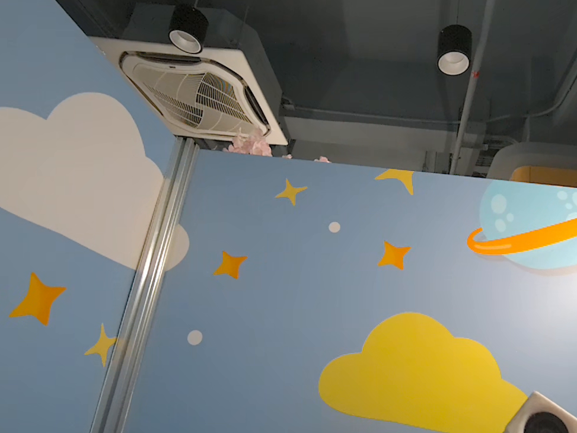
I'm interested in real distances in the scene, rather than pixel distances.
How far from pixel (465, 275) is pixel (13, 16)? ~675 mm
Please give distance of pixel (518, 236) from pixel (41, 76). ~718 mm
What's the distance to pixel (41, 76) from the camera position? ~585 mm
camera to pixel (84, 352) distance pls ~678 mm
Could you estimate how far pixel (459, 423) is from the camera? ~569 mm
